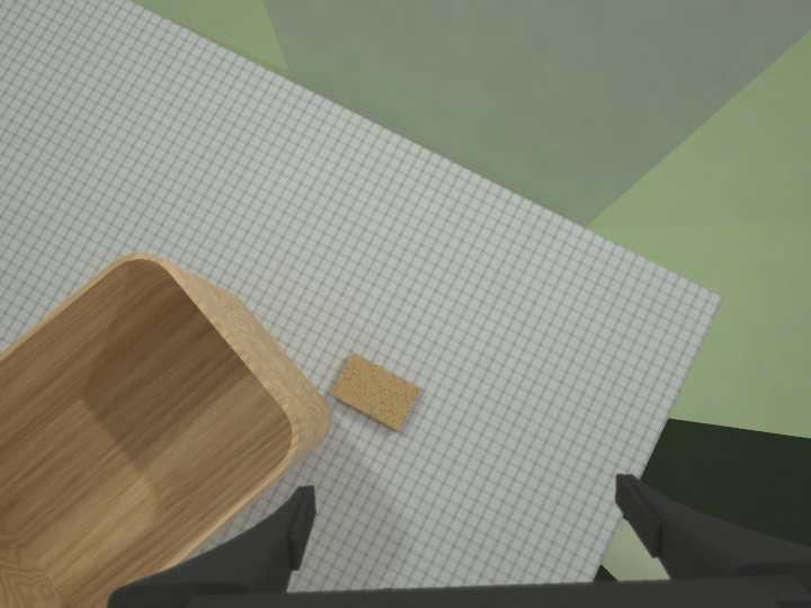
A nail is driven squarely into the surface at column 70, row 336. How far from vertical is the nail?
~90 deg
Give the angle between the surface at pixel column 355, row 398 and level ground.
~0 deg
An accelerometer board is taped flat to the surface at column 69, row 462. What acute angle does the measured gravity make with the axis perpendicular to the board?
~0 deg
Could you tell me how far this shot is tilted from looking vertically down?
~8 deg
